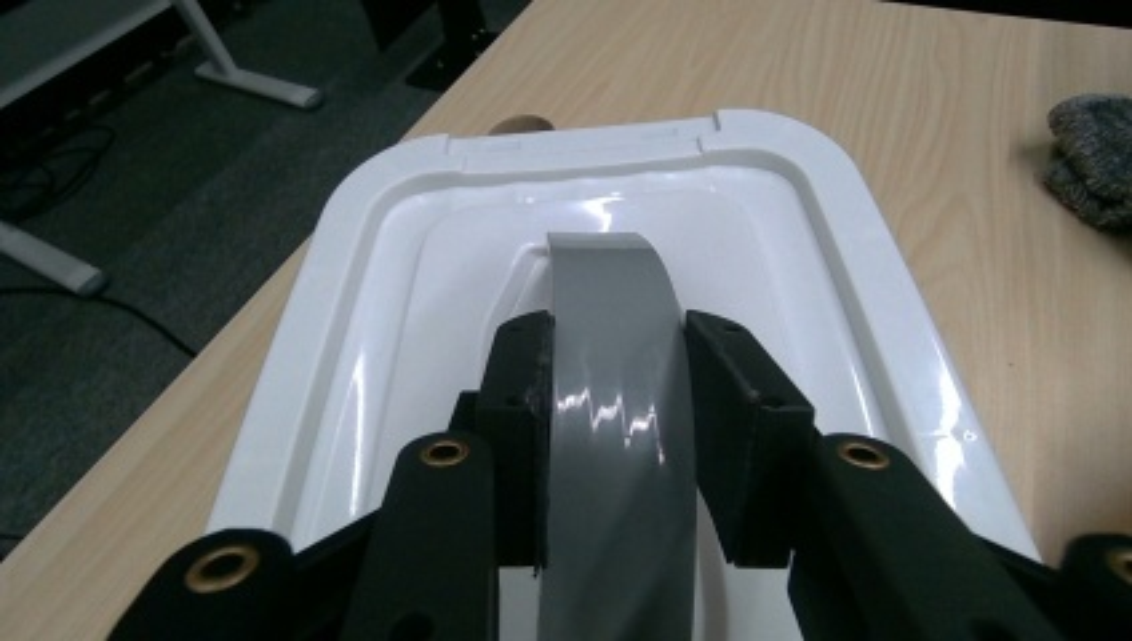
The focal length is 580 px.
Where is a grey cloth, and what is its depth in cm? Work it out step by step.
Pixel: (1087, 180)
Edge pixels: (1087, 94), (1087, 223)
Apparent size = 223 − 94 = 129 px
Real size ≈ 7.1 cm
Distance = focal length × real size ÷ apparent size = 580 × 7.1 ÷ 129 = 31.9 cm
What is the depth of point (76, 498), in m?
0.282
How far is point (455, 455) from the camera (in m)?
0.072
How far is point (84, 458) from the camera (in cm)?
108.8
